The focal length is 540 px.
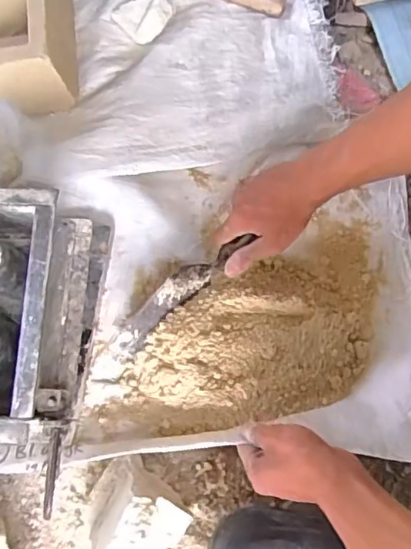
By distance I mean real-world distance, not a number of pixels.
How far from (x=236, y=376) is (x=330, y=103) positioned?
337 millimetres

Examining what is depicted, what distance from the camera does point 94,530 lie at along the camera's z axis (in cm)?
52.9

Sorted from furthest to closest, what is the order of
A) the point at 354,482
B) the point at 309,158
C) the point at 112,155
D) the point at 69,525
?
the point at 112,155, the point at 69,525, the point at 309,158, the point at 354,482

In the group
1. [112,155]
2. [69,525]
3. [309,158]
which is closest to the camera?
[309,158]

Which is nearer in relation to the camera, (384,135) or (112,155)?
(384,135)

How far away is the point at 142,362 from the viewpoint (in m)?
0.583

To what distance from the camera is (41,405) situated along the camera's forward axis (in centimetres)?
53.0

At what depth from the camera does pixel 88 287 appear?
0.614 metres

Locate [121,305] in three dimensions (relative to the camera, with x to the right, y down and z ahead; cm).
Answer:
(-9.4, 3.5, 62.0)

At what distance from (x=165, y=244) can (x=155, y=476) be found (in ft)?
0.828

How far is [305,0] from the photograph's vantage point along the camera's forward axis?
67.3 centimetres

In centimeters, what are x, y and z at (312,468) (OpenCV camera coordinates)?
(8.6, 15.5, 43.2)

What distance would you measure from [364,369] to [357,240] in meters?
0.149

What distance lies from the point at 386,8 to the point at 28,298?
0.545 metres

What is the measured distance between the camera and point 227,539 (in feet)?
1.560

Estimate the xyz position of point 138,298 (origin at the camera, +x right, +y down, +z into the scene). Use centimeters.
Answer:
(-7.7, 2.7, 62.5)

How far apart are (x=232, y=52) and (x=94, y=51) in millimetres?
177

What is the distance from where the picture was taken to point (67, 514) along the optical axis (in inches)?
22.54

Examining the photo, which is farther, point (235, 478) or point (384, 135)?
point (235, 478)

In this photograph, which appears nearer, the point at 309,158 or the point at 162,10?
the point at 309,158

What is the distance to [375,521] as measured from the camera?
1.213 ft

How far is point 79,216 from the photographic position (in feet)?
2.134

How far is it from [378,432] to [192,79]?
45.8 cm
